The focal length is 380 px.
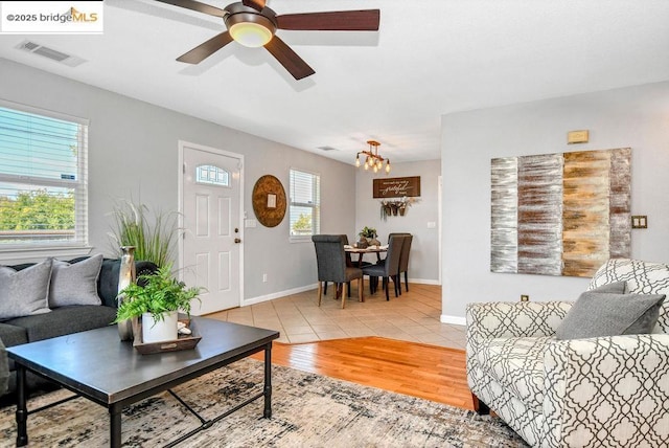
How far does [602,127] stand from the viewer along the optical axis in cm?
343

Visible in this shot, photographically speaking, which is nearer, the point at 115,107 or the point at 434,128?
the point at 115,107

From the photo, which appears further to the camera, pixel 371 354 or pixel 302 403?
pixel 371 354

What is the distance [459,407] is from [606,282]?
41.3 inches

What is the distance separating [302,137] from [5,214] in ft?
11.0

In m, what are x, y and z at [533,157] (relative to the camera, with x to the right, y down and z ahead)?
(1.94, -0.65, 3.70)

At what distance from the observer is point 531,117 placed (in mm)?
3721

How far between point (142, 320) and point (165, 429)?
607 mm

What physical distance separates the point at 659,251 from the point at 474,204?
61.6 inches

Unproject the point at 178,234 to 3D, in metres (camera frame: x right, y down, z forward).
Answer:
(-1.71, 0.12, 4.14)

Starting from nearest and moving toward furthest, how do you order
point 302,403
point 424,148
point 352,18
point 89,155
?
point 352,18 < point 302,403 < point 89,155 < point 424,148

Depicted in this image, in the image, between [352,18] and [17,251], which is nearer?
[352,18]

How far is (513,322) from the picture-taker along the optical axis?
6.88ft

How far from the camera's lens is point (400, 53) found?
2717 millimetres

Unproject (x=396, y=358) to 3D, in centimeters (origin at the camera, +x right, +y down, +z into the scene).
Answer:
(50, 107, 302)

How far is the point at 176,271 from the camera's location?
4.11 metres

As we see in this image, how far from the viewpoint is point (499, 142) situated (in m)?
3.87

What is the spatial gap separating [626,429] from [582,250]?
2.40 metres

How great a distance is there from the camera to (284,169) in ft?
18.9

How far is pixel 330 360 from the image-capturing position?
298 centimetres

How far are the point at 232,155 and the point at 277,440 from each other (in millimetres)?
3702

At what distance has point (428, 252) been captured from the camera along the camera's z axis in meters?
6.95

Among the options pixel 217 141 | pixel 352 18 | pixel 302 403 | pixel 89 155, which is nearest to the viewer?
pixel 352 18
